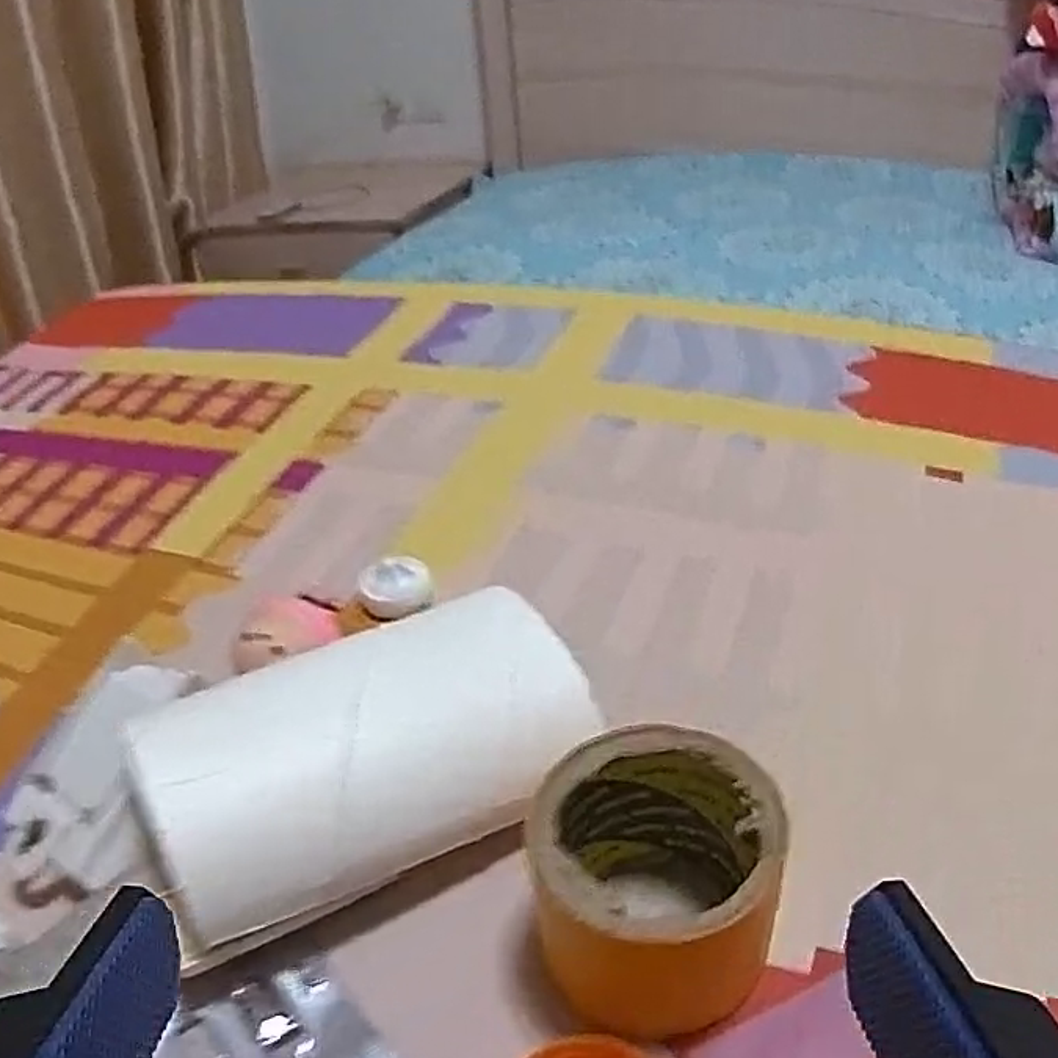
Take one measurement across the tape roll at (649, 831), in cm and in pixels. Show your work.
Actual size: about 5.9 cm
Opposite edges: (643, 726), (680, 1034)
Size in the image = sqrt((680 - 643)^2 + (1034 - 726)^2) = 310 px
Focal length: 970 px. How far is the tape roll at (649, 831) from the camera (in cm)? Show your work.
Depth = focal length * actual size / size in the image = 970 * 5.9 / 310 = 18.5 cm
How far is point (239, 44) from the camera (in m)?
1.739
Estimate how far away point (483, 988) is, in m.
0.189
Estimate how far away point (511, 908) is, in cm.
20.2
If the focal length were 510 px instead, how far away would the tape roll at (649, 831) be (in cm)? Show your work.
Depth = focal length * actual size / size in the image = 510 * 5.9 / 310 = 9.7 cm
